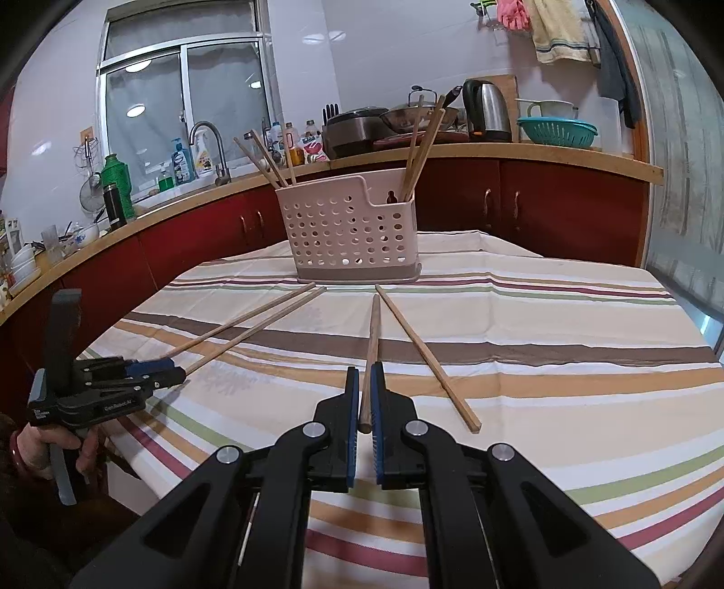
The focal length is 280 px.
the surface at (198, 246) / the surface at (192, 357) distance ... 66.8 cm
the surface at (198, 246) depth ... 79.3 cm
nearer of the surface at (448, 89) and the surface at (192, 357) ... the surface at (192, 357)
larger camera distance the surface at (364, 72) or the surface at (354, 248) ... the surface at (364, 72)
the surface at (268, 335) depth (from camera) ... 30.4 cm
viewer distance to the surface at (186, 174) ... 108.8 cm
